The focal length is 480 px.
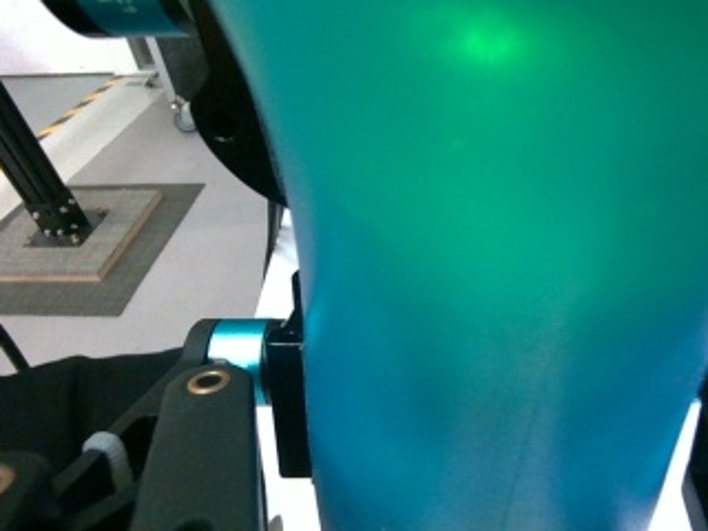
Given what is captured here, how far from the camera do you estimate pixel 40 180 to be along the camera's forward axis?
4.444ft

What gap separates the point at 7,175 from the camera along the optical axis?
133.7 cm

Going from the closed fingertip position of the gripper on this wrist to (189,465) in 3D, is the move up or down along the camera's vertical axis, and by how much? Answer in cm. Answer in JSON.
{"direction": "down", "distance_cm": 1.6}

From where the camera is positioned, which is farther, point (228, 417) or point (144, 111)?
point (144, 111)

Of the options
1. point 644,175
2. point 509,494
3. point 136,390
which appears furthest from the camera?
point 136,390

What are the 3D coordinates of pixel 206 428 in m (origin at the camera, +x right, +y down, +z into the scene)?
(-0.018, 0.021, 0.063)

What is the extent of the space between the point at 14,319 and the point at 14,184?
36.6 cm

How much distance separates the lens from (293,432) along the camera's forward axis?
8.7 centimetres

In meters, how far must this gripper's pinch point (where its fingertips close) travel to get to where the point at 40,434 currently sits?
0.288

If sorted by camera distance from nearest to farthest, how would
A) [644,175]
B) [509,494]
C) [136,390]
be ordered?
[644,175] → [509,494] → [136,390]

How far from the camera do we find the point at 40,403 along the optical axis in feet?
1.022

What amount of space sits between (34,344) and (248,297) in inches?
19.35

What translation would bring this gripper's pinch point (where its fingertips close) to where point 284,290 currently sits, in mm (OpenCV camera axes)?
(-61, 9, 184)

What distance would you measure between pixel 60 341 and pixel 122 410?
101.6cm

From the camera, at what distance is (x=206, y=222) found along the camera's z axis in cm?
149.5

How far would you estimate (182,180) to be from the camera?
1701mm

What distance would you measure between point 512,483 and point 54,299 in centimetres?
144.4

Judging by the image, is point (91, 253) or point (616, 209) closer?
point (616, 209)

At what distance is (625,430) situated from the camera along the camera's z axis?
57mm

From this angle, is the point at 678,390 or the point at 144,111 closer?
the point at 678,390

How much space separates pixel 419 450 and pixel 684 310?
0.035 metres

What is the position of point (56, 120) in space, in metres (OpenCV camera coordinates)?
(-1.282, -0.630, 2.207)

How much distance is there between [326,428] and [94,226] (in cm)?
161.4

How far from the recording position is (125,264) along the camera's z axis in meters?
1.371

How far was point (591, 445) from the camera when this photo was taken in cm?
5.8

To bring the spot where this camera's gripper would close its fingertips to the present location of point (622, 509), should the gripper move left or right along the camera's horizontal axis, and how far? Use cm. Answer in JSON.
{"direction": "right", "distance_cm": 1.9}

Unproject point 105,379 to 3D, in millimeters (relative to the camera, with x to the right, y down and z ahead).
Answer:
(-161, 74, 330)
